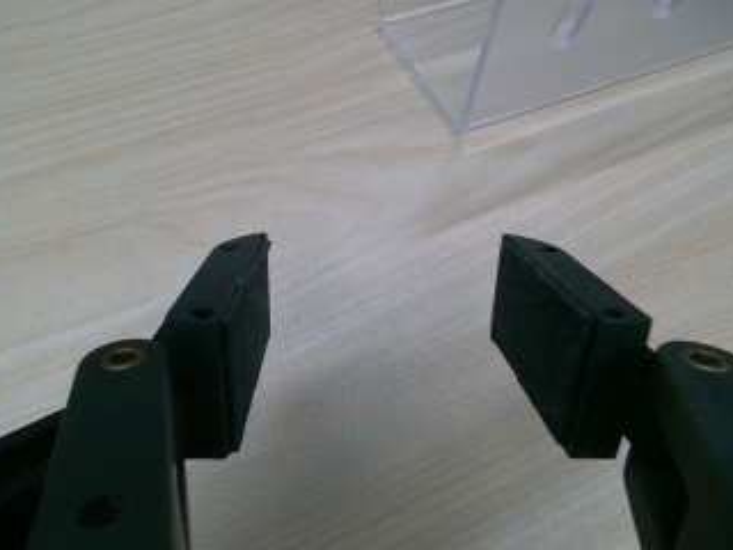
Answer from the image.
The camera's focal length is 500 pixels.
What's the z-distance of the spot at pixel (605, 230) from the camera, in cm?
Approx. 15.7 centimetres.
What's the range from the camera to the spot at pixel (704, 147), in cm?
Approx. 17.7 centimetres.
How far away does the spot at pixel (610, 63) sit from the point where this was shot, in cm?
Approx. 17.5 centimetres.
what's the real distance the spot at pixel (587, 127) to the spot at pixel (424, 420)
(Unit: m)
Approx. 0.123 metres.
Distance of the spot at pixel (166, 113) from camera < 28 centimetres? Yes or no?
Yes.
